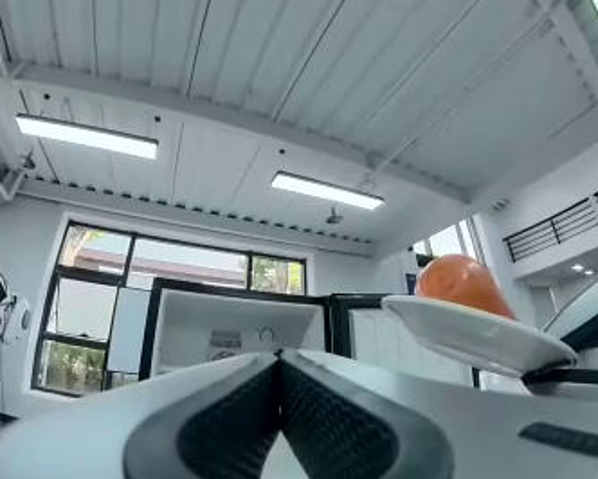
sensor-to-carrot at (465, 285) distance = 0.12 m
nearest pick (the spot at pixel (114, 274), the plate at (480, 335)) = the plate at (480, 335)
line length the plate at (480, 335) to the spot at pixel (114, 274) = 3.96 m
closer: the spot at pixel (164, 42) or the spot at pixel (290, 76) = the spot at pixel (164, 42)
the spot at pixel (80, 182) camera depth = 2.78 m
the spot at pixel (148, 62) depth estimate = 1.54 m
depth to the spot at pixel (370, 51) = 1.63 m
